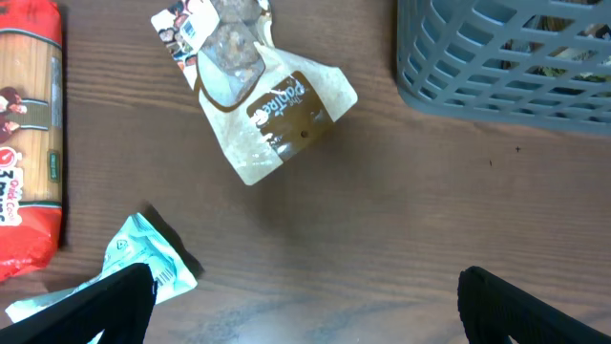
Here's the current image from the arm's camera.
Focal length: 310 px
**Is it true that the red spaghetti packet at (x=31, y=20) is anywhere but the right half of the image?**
yes

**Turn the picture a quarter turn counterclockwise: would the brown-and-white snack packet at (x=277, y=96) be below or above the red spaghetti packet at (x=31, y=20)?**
above

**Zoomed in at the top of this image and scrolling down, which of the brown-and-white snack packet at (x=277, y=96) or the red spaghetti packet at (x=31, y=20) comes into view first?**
the red spaghetti packet

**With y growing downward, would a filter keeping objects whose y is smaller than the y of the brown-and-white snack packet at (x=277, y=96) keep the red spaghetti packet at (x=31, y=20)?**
yes

